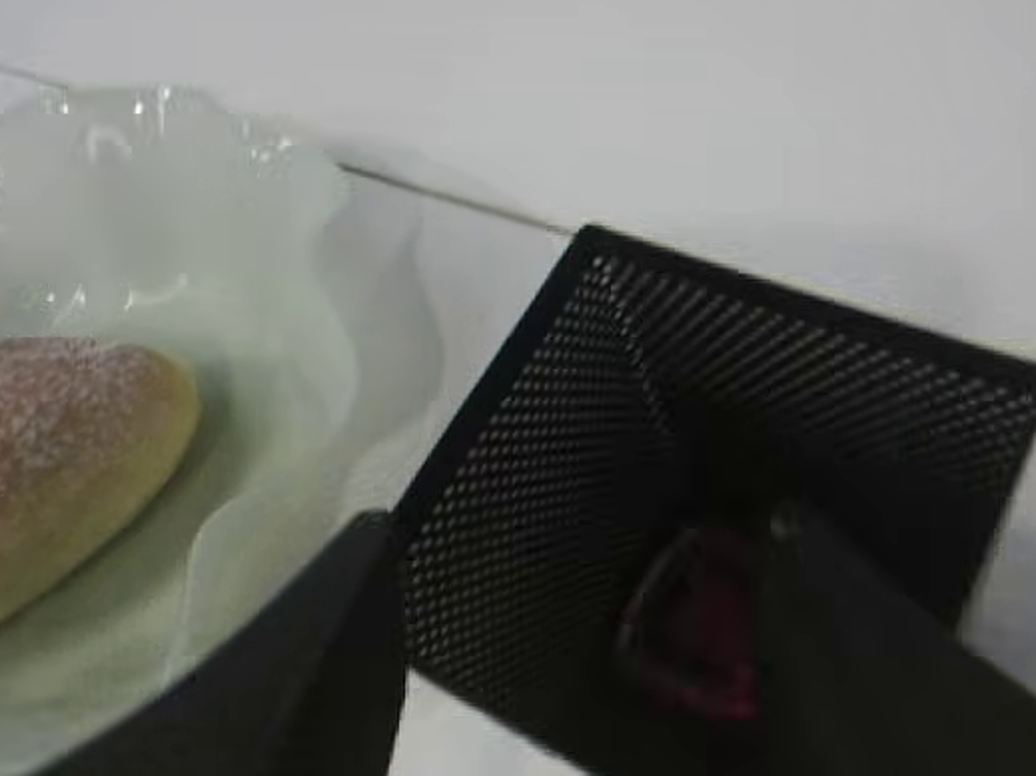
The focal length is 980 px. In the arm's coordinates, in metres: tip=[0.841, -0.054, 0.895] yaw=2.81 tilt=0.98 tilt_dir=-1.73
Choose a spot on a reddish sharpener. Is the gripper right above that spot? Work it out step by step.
Reddish sharpener: at (699, 627)
Spot straight below the gripper: (683, 684)
Error right in the image ≈ 0.005 m
Error up in the image ≈ 0.011 m
Image right, in the arm's axes = (cos(yaw), sin(yaw)) = (cos(2.81), sin(2.81)) = (-0.946, 0.326)
Image up, in the arm's axes = (-sin(yaw), cos(yaw)) = (-0.326, -0.946)
Move = error right * image right + error up * image up = 0.005 * (-0.946, 0.326) + 0.011 * (-0.326, -0.946) = (-0.008, -0.009) m
New position = tip + move = (0.841, -0.054) + (-0.008, -0.009) = (0.833, -0.063) m
Length of the move = sqrt((-0.008)^2 + (-0.009)^2) = 0.012 m
Lined up (within 0.02 m)? 0.012 < 0.02, so yes
